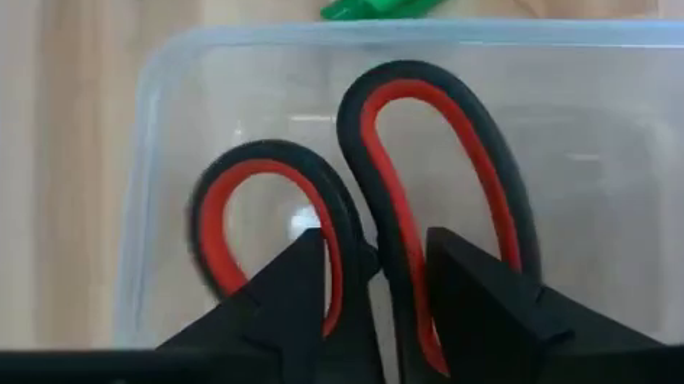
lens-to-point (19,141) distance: 18.5 cm
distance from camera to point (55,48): 18.2 cm
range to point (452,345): 9.0 cm
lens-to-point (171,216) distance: 15.9 cm
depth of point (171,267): 15.7 cm
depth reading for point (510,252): 10.0 cm
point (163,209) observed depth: 16.0 cm
